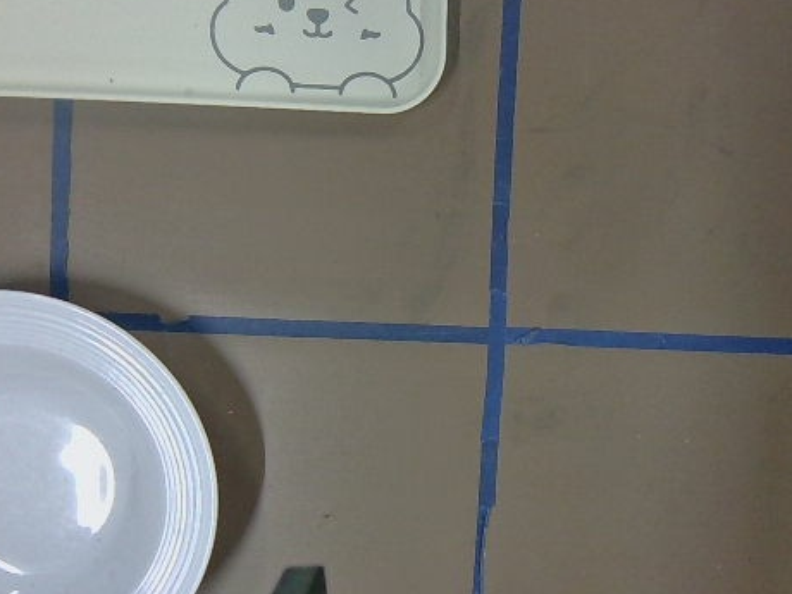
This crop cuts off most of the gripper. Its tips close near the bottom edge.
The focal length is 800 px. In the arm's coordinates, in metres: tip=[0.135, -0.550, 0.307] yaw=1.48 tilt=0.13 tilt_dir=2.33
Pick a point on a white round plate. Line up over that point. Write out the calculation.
White round plate: pixel (83, 472)
Where the gripper would land: (482, 385)
Error right in the picture ≈ -0.224 m
Error up in the picture ≈ -0.040 m
Picture right, in the arm's axes = (cos(yaw), sin(yaw)) = (cos(1.48), sin(1.48)) = (0.091, 0.996)
Picture up, in the arm's axes = (-sin(yaw), cos(yaw)) = (-0.996, 0.091)
Move = error right · picture right + error up · picture up = -0.224 · (0.091, 0.996) + (-0.040) · (-0.996, 0.091) = (0.019, -0.227) m
New position = tip + move = (0.135, -0.550) + (0.019, -0.227) = (0.154, -0.777) m
Length of the move = √(0.019² + (-0.227)²) = 0.228 m
Lined up to begin with (within 0.02 m)? 0.228 ≥ 0.02, so no
